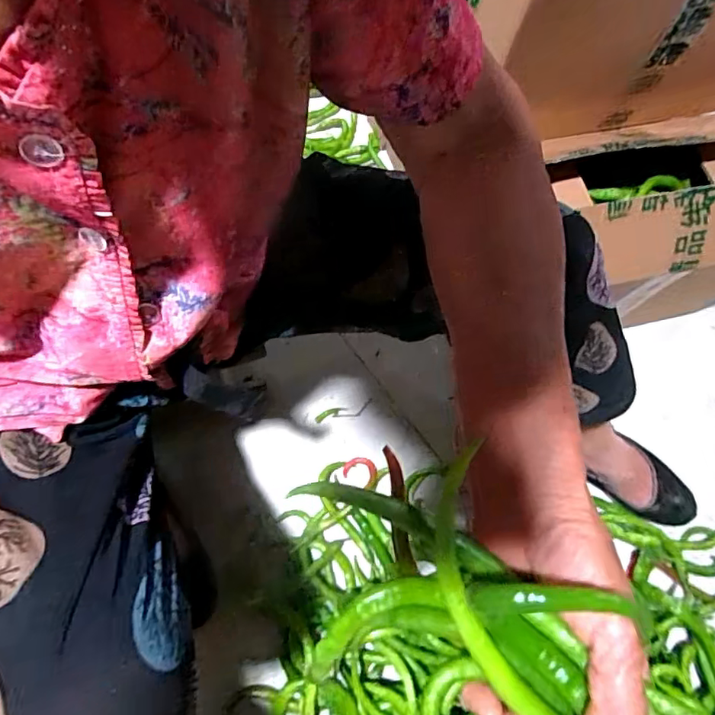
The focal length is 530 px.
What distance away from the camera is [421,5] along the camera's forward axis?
9.46 inches

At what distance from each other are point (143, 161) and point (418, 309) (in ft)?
0.725

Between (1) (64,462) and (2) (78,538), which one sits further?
(1) (64,462)

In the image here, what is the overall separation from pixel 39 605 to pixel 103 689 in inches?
2.09

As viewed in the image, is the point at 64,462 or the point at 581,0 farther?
the point at 581,0

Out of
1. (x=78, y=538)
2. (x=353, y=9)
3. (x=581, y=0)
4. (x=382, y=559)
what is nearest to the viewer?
(x=353, y=9)

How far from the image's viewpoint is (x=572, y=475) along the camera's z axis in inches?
10.72

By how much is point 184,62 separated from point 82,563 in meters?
0.273

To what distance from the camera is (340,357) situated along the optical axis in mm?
769

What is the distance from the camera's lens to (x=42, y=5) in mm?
173

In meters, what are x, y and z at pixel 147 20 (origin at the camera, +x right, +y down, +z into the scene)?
(-0.087, -0.140, 0.202)

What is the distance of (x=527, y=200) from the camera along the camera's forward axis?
31.1 centimetres

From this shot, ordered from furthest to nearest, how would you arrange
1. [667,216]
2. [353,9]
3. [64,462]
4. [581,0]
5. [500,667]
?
[667,216]
[581,0]
[64,462]
[500,667]
[353,9]

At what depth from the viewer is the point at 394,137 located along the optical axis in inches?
13.25

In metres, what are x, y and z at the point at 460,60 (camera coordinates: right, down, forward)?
(0.057, -0.166, 0.274)

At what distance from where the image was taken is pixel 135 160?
0.262 metres

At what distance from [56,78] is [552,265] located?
0.882 ft

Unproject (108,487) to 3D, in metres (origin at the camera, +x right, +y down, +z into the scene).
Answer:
(-0.165, 0.082, 0.368)

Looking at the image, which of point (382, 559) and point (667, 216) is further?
point (382, 559)

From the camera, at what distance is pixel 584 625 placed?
0.818 ft

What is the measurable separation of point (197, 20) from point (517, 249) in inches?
8.24

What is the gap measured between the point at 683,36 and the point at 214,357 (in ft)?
1.820

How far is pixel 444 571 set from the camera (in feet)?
0.873
